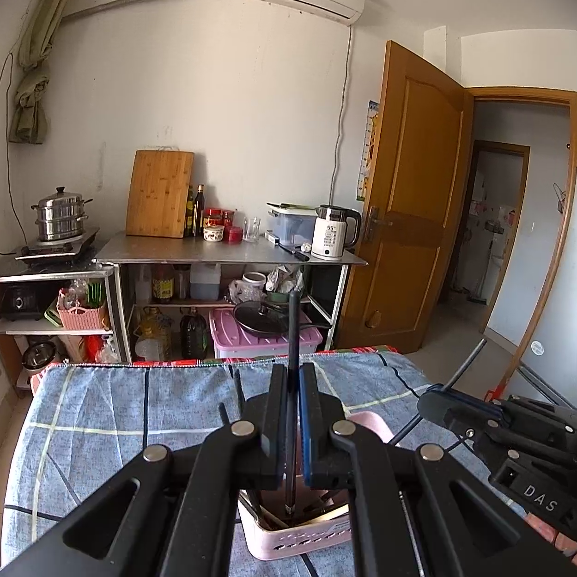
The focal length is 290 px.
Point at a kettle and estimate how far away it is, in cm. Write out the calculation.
Location: (330, 235)
Opposite edges: (333, 259), (339, 207)
Apparent span = √((339 − 333)² + (259 − 207)²) = 52 px
Actual span ≈ 23.6 cm
Distance = focal length × actual span ÷ apparent span = 290 × 23.6 ÷ 52 = 131.6 cm
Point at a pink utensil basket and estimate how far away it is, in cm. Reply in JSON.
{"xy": [324, 538], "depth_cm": 22.7}
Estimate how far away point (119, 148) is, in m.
1.10
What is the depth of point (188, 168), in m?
1.24
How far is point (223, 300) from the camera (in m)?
1.48
